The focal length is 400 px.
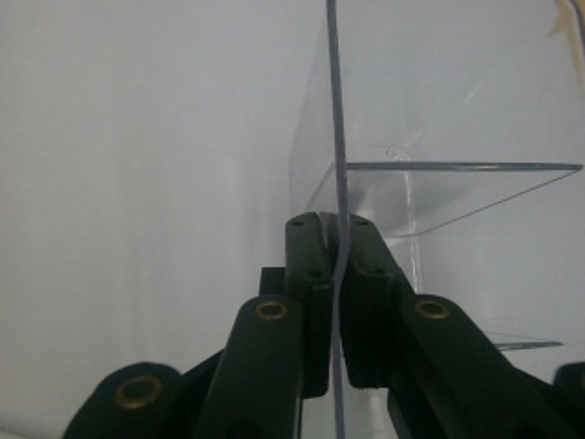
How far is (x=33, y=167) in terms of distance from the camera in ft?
0.60

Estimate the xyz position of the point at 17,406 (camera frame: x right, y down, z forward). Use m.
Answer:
(-0.113, 0.077, 0.159)

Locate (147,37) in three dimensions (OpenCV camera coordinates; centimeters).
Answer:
(-8.1, -10.2, 21.9)

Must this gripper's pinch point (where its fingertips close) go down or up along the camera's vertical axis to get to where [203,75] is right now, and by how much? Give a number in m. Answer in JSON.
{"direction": "up", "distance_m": 0.087}

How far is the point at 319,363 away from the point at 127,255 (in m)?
0.14

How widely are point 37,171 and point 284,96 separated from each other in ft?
0.45

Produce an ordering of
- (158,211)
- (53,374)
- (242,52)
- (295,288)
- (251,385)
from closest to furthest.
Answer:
1. (251,385)
2. (295,288)
3. (53,374)
4. (158,211)
5. (242,52)

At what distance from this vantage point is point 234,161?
21.4 centimetres

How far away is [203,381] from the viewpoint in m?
0.06

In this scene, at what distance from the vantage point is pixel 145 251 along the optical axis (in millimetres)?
190

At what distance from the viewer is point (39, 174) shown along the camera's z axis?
184mm

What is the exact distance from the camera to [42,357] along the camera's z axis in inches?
6.54

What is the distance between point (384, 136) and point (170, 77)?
0.13 m

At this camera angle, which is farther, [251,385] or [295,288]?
[295,288]

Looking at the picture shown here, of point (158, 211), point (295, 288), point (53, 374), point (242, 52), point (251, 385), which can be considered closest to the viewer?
point (251, 385)

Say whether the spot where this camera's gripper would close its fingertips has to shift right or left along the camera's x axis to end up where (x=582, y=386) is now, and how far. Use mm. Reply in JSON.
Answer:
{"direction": "right", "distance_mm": 34}

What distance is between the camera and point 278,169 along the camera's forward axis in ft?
0.72

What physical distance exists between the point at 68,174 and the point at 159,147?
45 millimetres

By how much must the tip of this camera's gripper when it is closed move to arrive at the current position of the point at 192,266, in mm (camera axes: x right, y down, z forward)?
(-55, 16, 82)

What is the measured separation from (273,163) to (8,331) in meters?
0.15

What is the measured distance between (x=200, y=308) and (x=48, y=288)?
0.222 ft

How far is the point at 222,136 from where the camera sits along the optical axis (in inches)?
8.51

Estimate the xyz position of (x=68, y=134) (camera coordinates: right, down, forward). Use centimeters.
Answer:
(-11.1, -4.2, 19.3)

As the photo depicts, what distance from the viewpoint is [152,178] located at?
0.20m

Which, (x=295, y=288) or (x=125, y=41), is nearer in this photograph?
(x=295, y=288)

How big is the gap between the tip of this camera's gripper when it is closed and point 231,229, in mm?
99

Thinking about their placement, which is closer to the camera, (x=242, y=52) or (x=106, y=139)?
(x=106, y=139)
